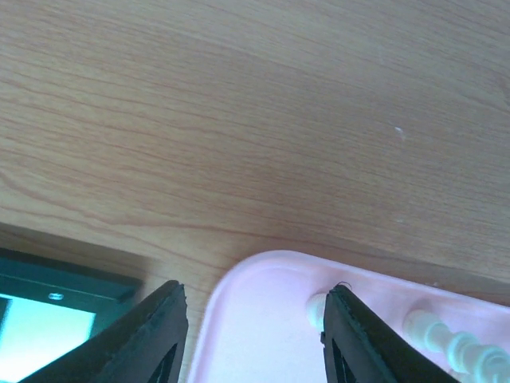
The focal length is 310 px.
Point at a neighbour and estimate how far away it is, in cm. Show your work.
Position in the image: (447, 341)
Opposite edges: (449, 366), (466, 332)
Size in pixels = √((466 - 449)² + (366 - 332)²) = 38 px
Physical size ≈ 1.6 cm
Depth = focal length × physical size / size in pixels = 310 × 1.6 / 38 = 13.1 cm
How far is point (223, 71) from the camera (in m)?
0.156
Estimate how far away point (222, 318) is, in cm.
14.8
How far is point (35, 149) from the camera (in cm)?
14.4
